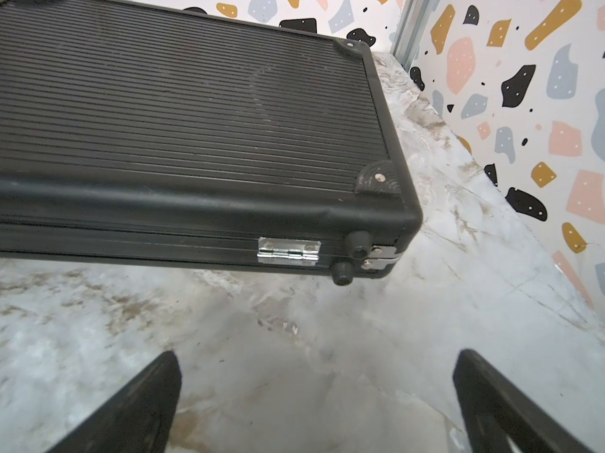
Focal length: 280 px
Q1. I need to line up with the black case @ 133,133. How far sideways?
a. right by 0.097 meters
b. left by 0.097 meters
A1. b

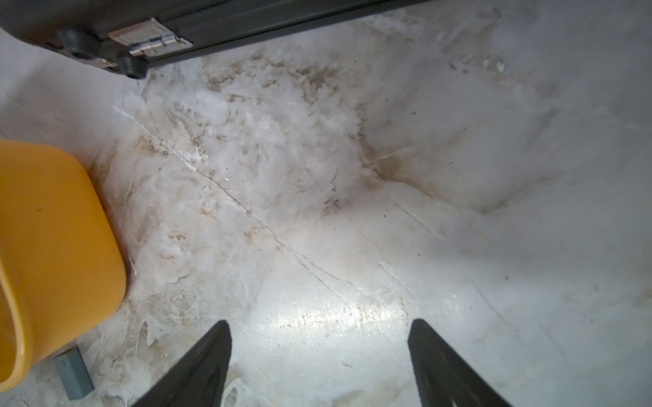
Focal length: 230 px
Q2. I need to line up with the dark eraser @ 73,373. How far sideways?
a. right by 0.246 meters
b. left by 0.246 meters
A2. b

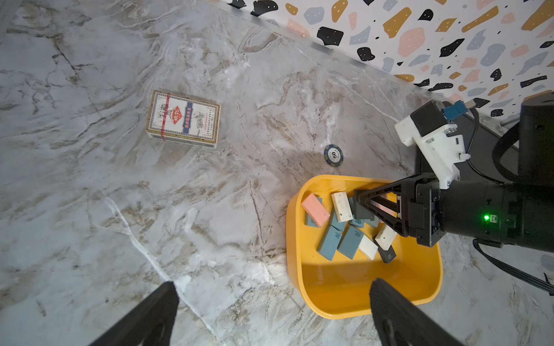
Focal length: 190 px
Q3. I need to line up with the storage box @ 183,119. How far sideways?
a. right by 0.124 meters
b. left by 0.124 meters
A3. b

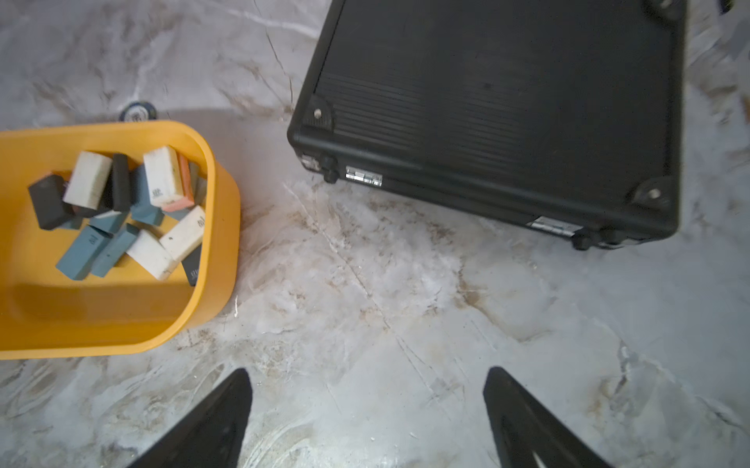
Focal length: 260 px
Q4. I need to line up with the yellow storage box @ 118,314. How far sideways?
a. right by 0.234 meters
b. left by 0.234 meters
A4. b

